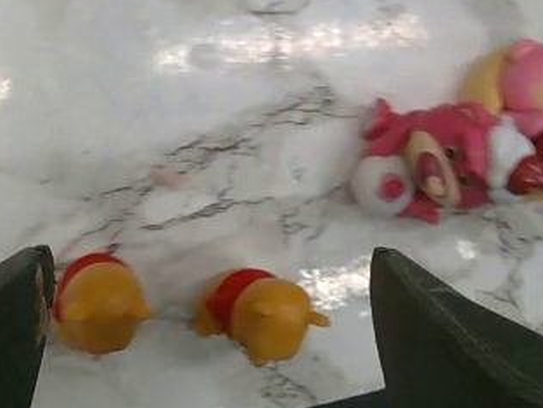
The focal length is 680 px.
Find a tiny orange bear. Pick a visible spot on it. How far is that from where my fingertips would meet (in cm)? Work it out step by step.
Where the fingertips would meet: pixel (208, 268), depth ≈ 14.9 cm
Tiny orange bear: pixel (251, 305), depth ≈ 20.5 cm
Forward = object depth - fingertip depth = 20.5 - 14.9 = 5.6 cm
Right of the fingertips ≈ 1.0 cm
Down from the fingertips ≈ 1.8 cm
Distance = √(forward² + right² + down²) = √(5.6² + 1.0² + 1.8²) = 6.0 cm
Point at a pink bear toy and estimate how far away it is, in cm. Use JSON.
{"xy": [531, 80], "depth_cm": 24.4}
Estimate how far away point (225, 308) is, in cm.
21.9
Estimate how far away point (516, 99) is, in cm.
24.7
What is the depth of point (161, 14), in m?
0.24
